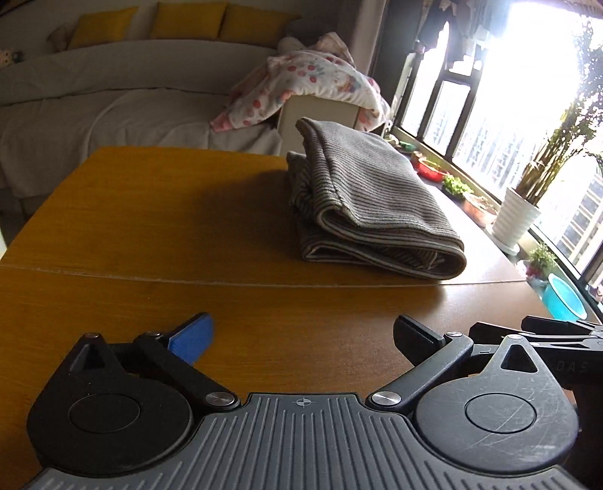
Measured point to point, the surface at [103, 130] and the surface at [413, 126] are 3.76m apart.
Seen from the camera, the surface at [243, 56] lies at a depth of 1.15m.
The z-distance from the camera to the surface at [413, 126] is 3.43m.
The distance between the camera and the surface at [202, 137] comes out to 0.76m.
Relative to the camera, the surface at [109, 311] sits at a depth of 0.14m.
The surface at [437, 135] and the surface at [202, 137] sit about 3.14m from each other.
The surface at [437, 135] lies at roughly 2.98m from the camera.
